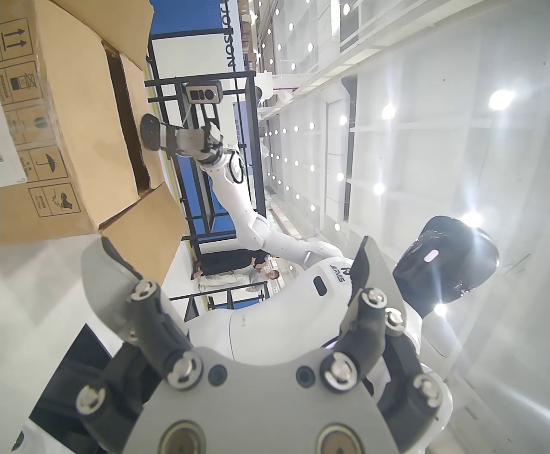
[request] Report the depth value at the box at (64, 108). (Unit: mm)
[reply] 186 millimeters
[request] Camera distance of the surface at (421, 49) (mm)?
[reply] 3476 millimeters
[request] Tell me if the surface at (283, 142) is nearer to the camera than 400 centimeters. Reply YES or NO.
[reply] NO
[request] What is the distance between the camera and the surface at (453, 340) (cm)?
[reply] 416.6 centimeters
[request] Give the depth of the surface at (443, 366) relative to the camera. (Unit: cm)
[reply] 443.9 centimeters
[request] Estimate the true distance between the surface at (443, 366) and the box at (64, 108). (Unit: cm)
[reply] 695.4 centimeters
